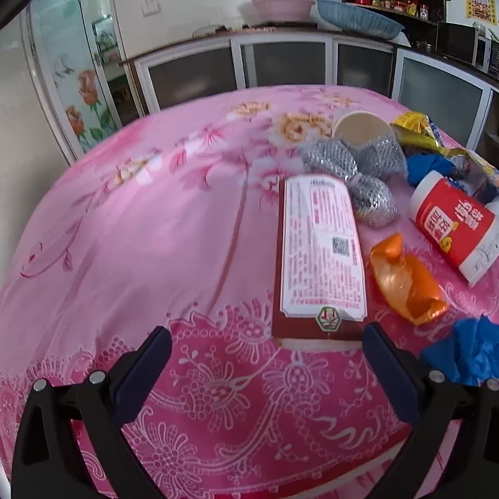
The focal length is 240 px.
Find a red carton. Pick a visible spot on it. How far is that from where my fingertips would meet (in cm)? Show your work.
Where the fingertips would meet: pixel (265, 322), depth ≈ 13.1 cm
Red carton: pixel (318, 261), depth ≈ 12.8 cm
Ahead = object depth − fingertip depth = 12.8 − 13.1 = -0.3 cm
Right of the fingertips ≈ 2.9 cm
Down from the fingertips ≈ -3.5 cm
Total distance = √(ahead² + right² + down²) = √((-0.3)² + 2.9² + (-3.5)²) = 4.6 cm
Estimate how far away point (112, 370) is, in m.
0.067
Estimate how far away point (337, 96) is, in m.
0.428
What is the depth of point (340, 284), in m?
0.121
